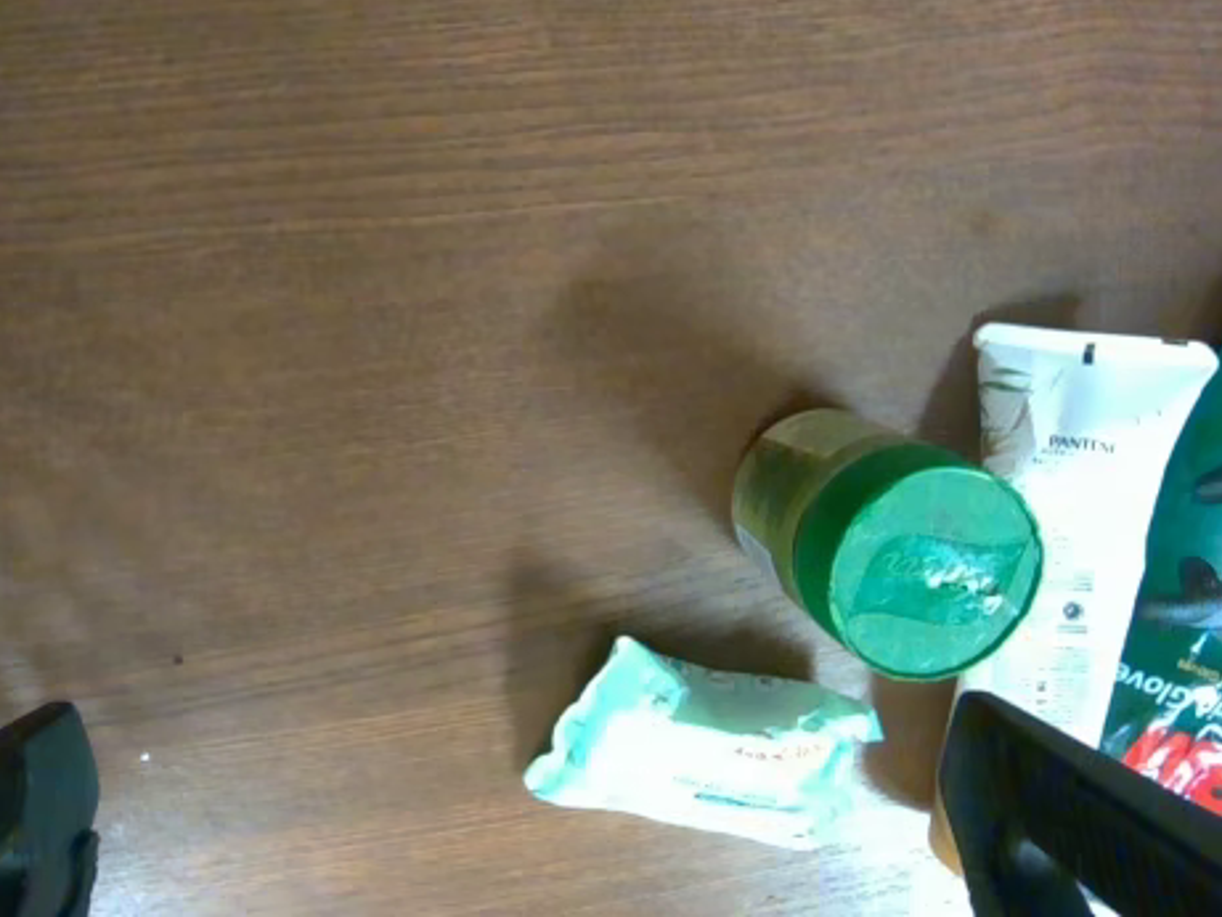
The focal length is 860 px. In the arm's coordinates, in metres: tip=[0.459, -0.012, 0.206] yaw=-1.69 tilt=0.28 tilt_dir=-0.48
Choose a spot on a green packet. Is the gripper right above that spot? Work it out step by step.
Green packet: at (709, 748)
Spot straight below the gripper: (460, 421)
Offset right in the image ≈ 0.085 m
Offset up in the image ≈ -0.111 m
Image right, in the arm's axes = (cos(yaw), sin(yaw)) = (cos(-1.69), sin(-1.69)) = (-0.119, -0.993)
Image up, in the arm's axes = (-sin(yaw), cos(yaw)) = (0.993, -0.119)
Move = offset right × image right + offset up × image up = 0.085 × (-0.119, -0.993) + (-0.111) × (0.993, -0.119) = (-0.120, -0.071) m
Target = tip + move = (0.459, -0.012) + (-0.120, -0.071) = (0.339, -0.083) m
Length of the move = √((-0.120)² + (-0.071)²) = 0.139 m
Lined up (within 0.02 m)? 0.139 ≥ 0.02, so no
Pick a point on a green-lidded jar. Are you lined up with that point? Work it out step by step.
Green-lidded jar: at (889, 534)
Spot straight below the gripper: (460, 421)
Offset right in the image ≈ 0.116 m
Offset up in the image ≈ -0.018 m
Image right, in the arm's axes = (cos(yaw), sin(yaw)) = (cos(-1.69), sin(-1.69)) = (-0.119, -0.993)
Image up, in the arm's axes = (-sin(yaw), cos(yaw)) = (0.993, -0.119)
Move = offset right × image right + offset up × image up = 0.116 × (-0.119, -0.993) + (-0.018) × (0.993, -0.119) = (-0.032, -0.113) m
Target = tip + move = (0.459, -0.012) + (-0.032, -0.113) = (0.427, -0.125) m
Length of the move = √((-0.032)² + (-0.113)²) = 0.117 m
Lined up (within 0.02 m)? 0.117 ≥ 0.02, so no
